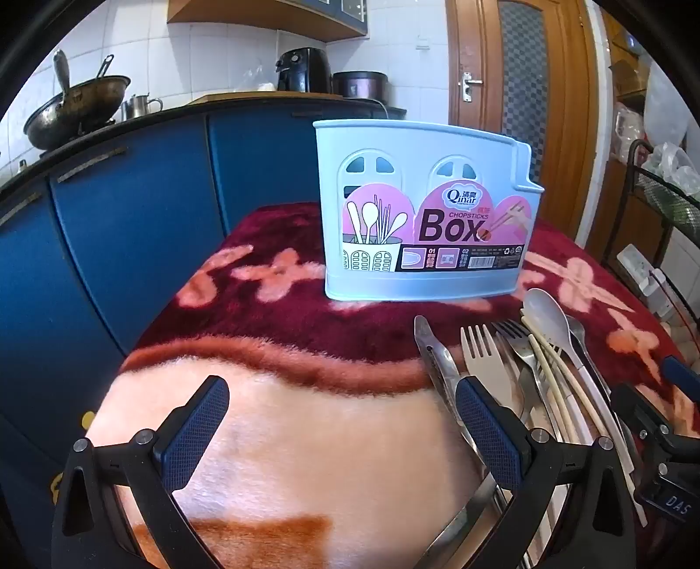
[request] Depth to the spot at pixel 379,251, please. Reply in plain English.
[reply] Looking through the camera, the spot at pixel 379,251 is about 198 mm away.
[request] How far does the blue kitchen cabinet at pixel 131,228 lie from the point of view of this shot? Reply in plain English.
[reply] By my estimate, the blue kitchen cabinet at pixel 131,228 is 409 mm from the camera.
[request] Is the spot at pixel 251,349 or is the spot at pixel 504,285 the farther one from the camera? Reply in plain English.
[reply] Given the spot at pixel 251,349 and the spot at pixel 504,285, the farther one from the lens is the spot at pixel 504,285.
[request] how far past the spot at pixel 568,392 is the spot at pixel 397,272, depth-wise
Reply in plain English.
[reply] The distance from the camera to the spot at pixel 397,272 exceeds that to the spot at pixel 568,392 by 88 mm.
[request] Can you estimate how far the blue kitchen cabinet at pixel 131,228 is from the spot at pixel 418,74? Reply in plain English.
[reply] Between the spot at pixel 418,74 and the blue kitchen cabinet at pixel 131,228, the distance is 1573 mm.
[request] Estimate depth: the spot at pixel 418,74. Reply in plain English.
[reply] The distance from the camera to the spot at pixel 418,74 is 1092 mm.
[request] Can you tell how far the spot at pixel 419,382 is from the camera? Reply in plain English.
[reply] The picture puts the spot at pixel 419,382 at a depth of 146 mm.
